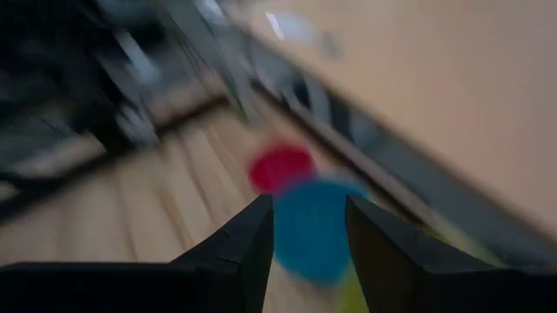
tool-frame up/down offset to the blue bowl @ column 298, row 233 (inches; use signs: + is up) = -7.9
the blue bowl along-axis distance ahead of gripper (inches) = 10.4
